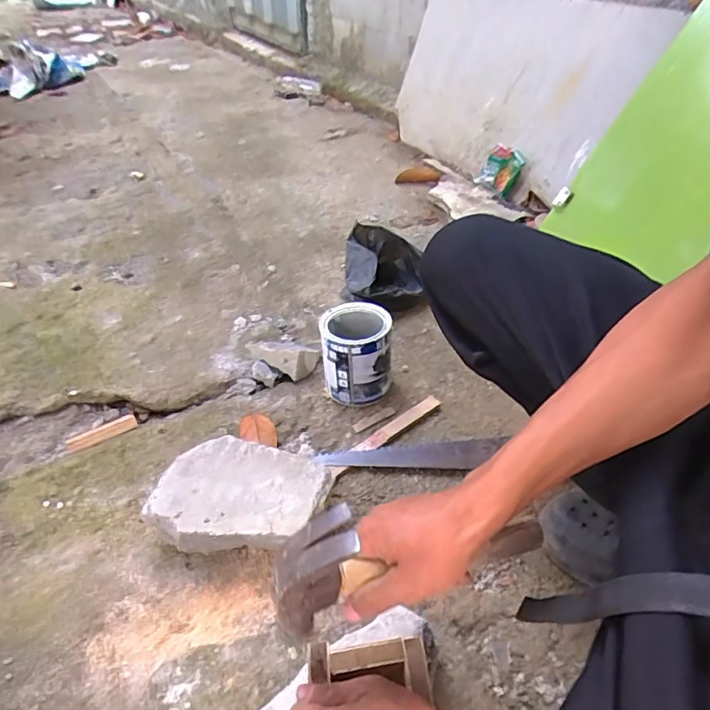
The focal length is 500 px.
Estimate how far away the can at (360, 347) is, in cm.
81.7
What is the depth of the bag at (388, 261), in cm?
102.6
